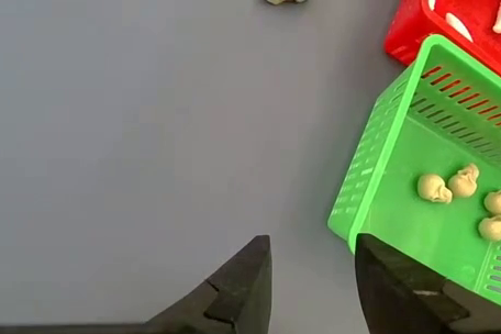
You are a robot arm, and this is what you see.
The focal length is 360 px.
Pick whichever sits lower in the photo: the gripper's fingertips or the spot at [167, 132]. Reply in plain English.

The gripper's fingertips are lower in the photo.

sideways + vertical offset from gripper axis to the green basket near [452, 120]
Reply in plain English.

In the gripper's own frame, pointing the fingers straight at the green basket near [452, 120] calls for a shift of 4 in to the right and 1 in up.

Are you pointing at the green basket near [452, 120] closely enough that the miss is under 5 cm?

no

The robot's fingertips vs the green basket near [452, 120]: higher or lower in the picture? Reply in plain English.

The robot's fingertips are lower in the picture.

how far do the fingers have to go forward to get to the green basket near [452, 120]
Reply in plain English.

Along where the gripper points, the separation between its tips and the green basket near [452, 120] is 5 in.

